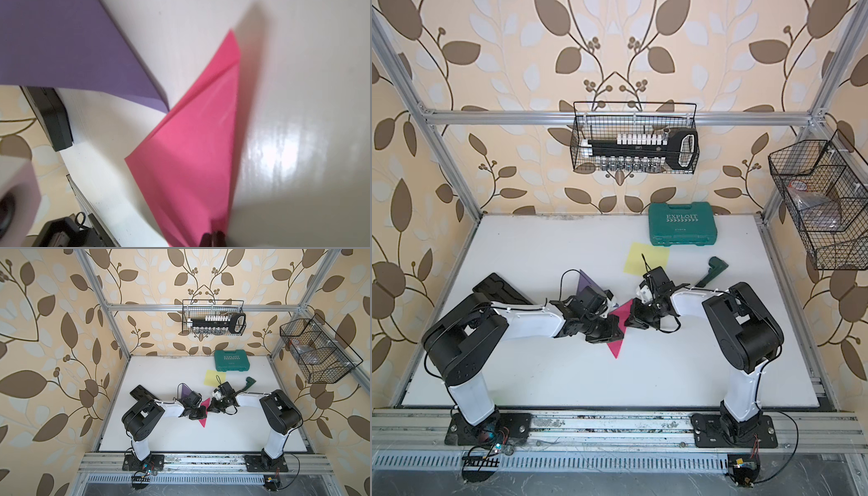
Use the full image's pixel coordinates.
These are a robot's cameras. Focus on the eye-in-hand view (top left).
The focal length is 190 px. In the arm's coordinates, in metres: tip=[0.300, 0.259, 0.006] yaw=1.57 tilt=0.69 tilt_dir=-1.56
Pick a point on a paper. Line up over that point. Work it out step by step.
Paper: at (193, 154)
Going straight down, the gripper lands at: (215, 239)
Offset right in the image: about -0.011 m
Offset up in the image: about 0.045 m
Image right, in the arm's axes = (cos(yaw), sin(yaw)) = (cos(1.57), sin(1.57)) = (0.001, 1.000)
Image up, in the arm's axes = (-sin(yaw), cos(yaw)) = (-1.000, 0.001)
Move = offset right * image right + offset up * image up = -0.011 * (0.001, 1.000) + 0.045 * (-1.000, 0.001) = (-0.045, -0.011) m
Goal = tip + move = (0.300, 0.259) + (-0.045, -0.011) = (0.255, 0.248) m
Distance to move = sqrt((-0.045)^2 + (-0.011)^2) = 0.046 m
Lined up before moving (within 0.02 m)? 0.046 >= 0.02, so no
